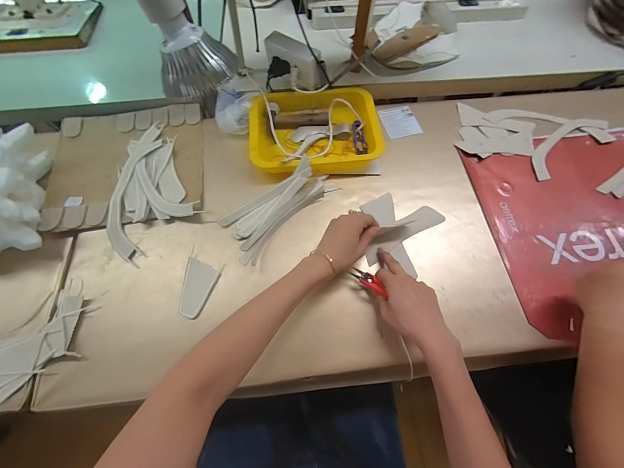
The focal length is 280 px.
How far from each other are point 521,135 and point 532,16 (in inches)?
14.22

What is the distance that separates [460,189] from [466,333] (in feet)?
0.86

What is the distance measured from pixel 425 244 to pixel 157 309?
0.45 metres

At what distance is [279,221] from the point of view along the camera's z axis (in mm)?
496

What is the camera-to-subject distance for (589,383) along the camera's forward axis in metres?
0.33

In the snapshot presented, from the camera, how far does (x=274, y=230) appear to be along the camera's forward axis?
0.49 m

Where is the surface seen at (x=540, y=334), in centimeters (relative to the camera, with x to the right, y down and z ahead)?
(33.8, 14.8, 40.9)

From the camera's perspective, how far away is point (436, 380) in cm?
32.9

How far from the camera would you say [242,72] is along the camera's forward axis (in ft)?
1.96

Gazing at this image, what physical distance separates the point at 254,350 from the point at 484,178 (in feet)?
1.67

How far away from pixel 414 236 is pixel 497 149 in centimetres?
26.5

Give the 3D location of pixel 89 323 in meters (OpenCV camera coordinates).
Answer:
(-0.346, 0.139, 0.430)

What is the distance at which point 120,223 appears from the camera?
490mm

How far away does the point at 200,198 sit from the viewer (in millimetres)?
514

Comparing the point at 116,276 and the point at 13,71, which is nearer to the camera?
the point at 116,276

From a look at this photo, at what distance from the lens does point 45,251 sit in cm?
46.5

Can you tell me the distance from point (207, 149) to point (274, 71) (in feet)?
0.70

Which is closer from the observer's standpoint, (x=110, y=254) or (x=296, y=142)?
(x=110, y=254)

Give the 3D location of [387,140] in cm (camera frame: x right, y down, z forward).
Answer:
(15.7, -19.5, 57.7)

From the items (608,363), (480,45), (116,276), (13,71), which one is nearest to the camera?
(608,363)

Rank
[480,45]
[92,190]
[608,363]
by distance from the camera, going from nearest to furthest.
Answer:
[608,363], [92,190], [480,45]

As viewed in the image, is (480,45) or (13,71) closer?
(480,45)

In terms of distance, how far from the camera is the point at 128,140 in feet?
1.83
